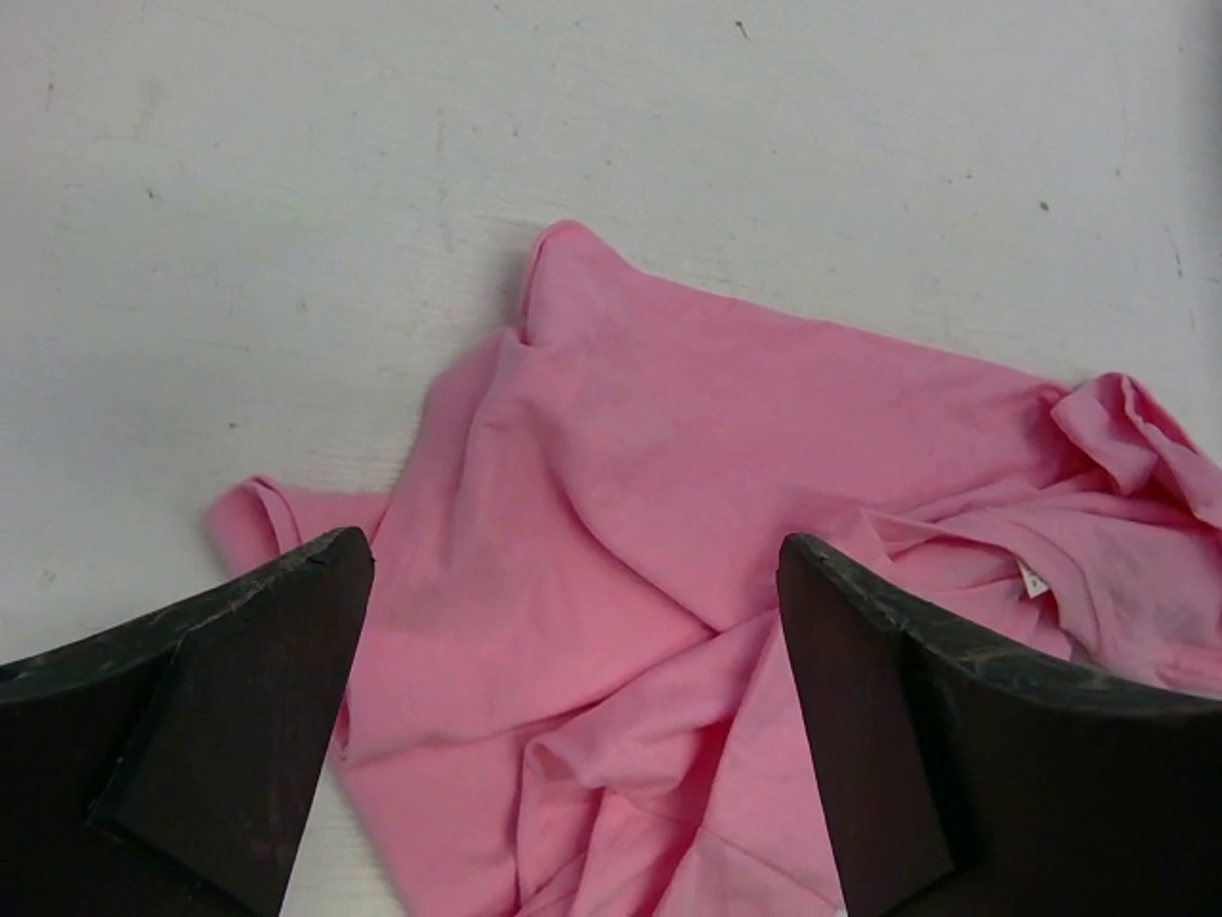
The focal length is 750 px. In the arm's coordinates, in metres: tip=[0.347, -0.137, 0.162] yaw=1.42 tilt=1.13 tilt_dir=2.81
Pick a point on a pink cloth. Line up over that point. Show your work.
Pink cloth: at (569, 736)
Where the gripper would land: (446, 584)
Offset right in the picture ≈ 0.047 m
Offset up in the picture ≈ -0.055 m
Picture right, in the arm's axes = (cos(yaw), sin(yaw)) = (cos(1.42), sin(1.42)) = (0.150, 0.989)
Picture up, in the arm's axes = (-sin(yaw), cos(yaw)) = (-0.989, 0.150)
Move = offset right * picture right + offset up * picture up = 0.047 * (0.150, 0.989) + (-0.055) * (-0.989, 0.150) = (0.061, 0.038) m
Target = tip + move = (0.347, -0.137) + (0.061, 0.038) = (0.408, -0.099) m
Length of the move = sqrt(0.061^2 + 0.038^2) = 0.072 m
Lined up before the move (within 0.02 m)? 0.072 >= 0.02, so no
